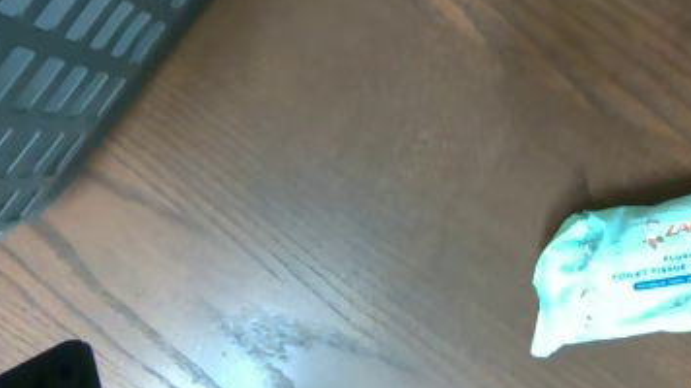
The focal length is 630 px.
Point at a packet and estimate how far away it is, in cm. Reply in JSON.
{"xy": [647, 268], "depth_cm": 33.8}
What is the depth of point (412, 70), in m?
0.373
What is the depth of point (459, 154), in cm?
37.0
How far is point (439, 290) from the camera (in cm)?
36.6
